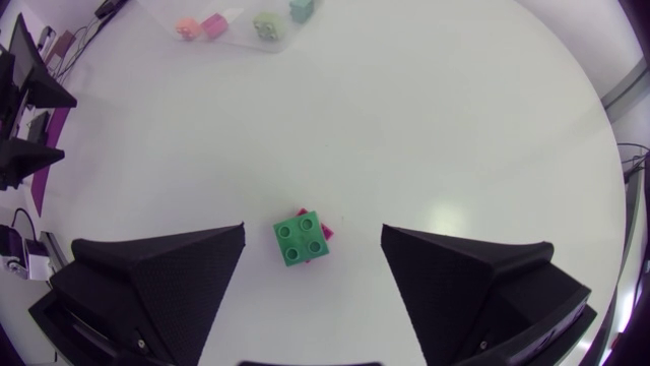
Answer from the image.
The true width of the green brick located at (303,239) is 3.2 centimeters.
Looking through the camera, the green brick located at (303,239) is about 15.3 centimeters away.
